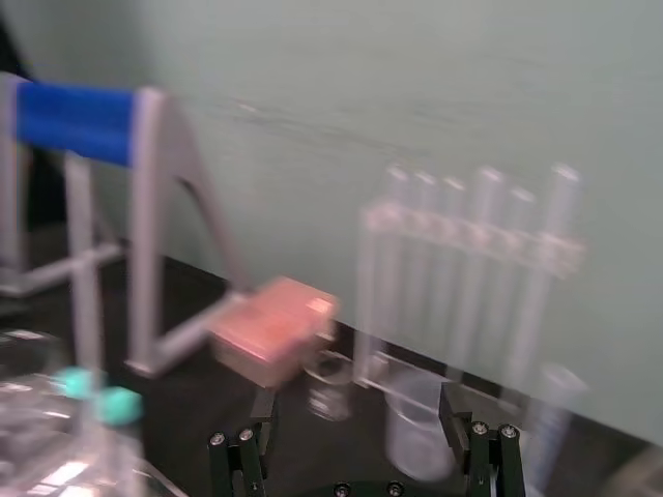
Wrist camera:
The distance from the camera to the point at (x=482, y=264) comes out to 0.589 m.
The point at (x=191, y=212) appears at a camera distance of 1.034 m.
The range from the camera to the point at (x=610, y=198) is 0.517 m.
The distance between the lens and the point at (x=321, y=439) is 0.358 m.
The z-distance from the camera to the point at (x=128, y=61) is 0.927 m.
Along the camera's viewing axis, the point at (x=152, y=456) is 0.345 m out.
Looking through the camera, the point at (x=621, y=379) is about 0.601 m away.
